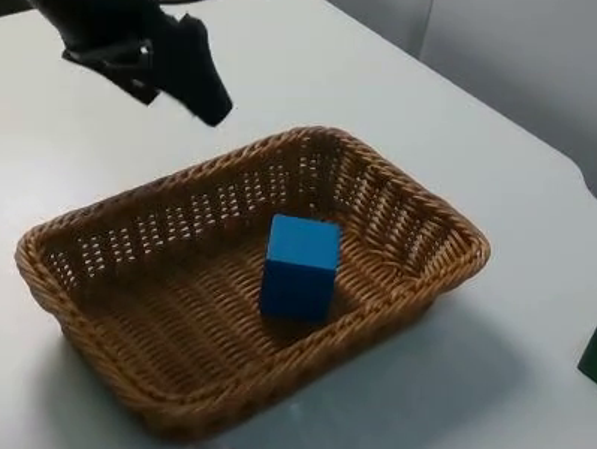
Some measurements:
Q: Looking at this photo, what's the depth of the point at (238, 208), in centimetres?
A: about 71.7 centimetres
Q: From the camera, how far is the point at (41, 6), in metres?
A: about 0.537 metres
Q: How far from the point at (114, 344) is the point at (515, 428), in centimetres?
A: about 27.5 centimetres
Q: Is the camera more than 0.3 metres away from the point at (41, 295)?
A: yes
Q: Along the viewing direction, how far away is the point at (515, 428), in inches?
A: about 24.3 inches
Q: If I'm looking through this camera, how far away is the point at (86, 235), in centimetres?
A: about 62.5 centimetres
